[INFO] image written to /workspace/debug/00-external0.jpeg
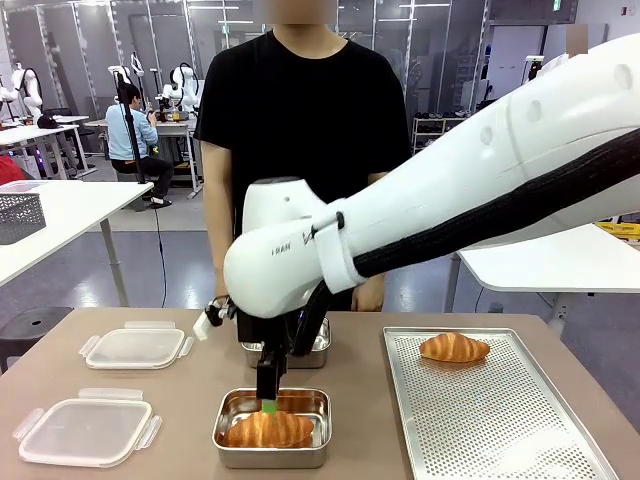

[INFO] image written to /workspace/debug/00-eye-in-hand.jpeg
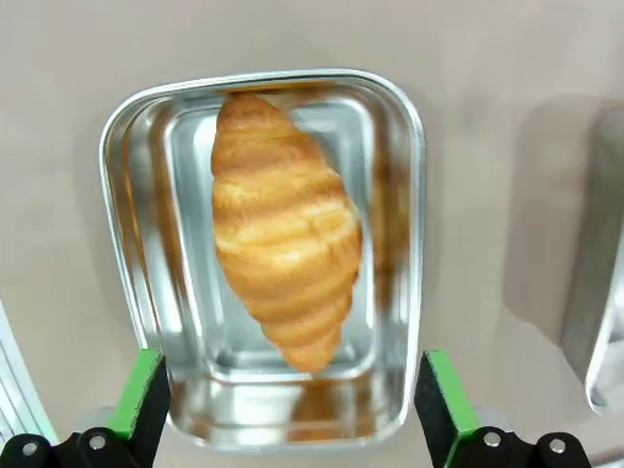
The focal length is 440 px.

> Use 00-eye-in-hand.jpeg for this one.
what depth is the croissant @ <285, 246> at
I'd say 7.3 inches.
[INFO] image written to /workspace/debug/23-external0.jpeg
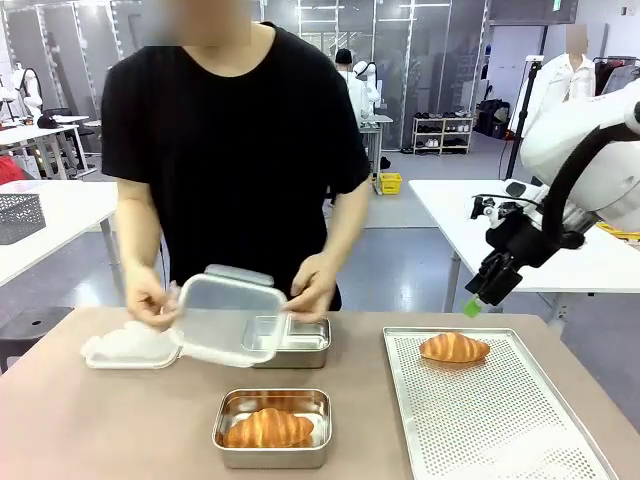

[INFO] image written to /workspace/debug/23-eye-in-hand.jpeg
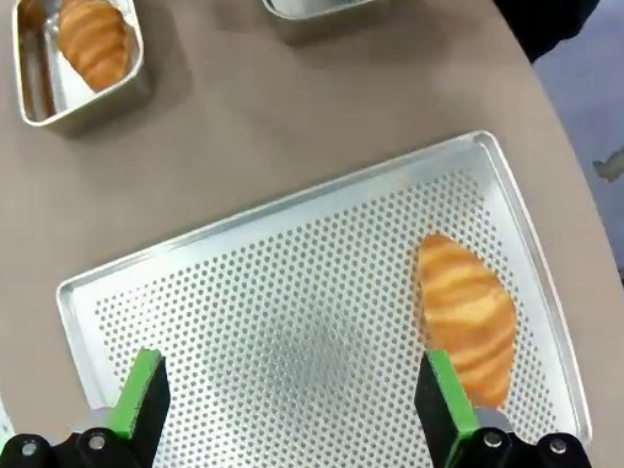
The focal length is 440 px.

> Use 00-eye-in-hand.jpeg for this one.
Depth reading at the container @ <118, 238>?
Somewhere near 6.8 inches.
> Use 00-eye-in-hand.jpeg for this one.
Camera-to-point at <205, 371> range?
Close to 9.9 inches.
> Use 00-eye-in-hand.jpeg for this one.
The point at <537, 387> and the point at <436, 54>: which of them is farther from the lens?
The more distant is the point at <537, 387>.
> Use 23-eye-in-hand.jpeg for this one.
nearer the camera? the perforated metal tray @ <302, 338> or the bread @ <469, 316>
That would be the bread.
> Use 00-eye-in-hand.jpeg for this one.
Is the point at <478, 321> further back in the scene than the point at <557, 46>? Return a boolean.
True
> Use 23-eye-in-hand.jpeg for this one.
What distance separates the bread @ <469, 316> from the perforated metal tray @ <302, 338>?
About 5.2 inches.
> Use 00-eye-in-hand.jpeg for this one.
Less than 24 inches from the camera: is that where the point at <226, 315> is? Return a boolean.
True
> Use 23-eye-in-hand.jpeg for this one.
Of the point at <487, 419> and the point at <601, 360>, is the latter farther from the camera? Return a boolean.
True
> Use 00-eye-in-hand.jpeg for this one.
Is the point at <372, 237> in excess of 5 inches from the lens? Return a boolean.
True
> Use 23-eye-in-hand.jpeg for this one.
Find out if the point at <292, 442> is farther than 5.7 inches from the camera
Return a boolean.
True
